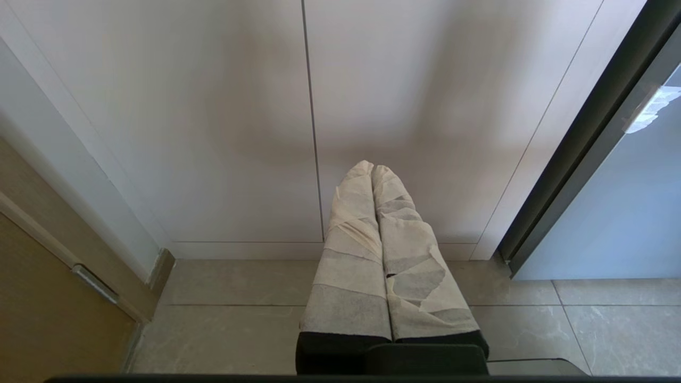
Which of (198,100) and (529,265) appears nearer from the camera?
(198,100)

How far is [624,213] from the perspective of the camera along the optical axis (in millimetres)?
813

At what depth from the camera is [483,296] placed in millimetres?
1052

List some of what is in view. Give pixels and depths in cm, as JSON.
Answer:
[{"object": "tiled floor", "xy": [224, 330], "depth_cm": 98.7}]

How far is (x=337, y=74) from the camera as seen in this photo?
0.63 metres

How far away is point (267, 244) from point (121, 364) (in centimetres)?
46.5

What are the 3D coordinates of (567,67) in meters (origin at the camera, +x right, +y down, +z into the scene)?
(0.401, -0.223, 0.622)

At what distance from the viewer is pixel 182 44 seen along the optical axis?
581mm

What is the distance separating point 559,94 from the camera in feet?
2.18

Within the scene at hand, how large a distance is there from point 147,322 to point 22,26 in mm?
749

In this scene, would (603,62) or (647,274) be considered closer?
(603,62)

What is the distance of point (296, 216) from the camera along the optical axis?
37.56 inches

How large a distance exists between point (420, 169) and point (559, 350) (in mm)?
653

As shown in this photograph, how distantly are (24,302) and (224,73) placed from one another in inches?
21.13

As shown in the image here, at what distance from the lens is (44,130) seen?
0.63 meters

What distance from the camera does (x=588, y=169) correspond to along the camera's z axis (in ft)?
2.37

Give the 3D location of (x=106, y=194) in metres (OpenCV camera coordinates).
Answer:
(-0.541, 0.004, 0.805)
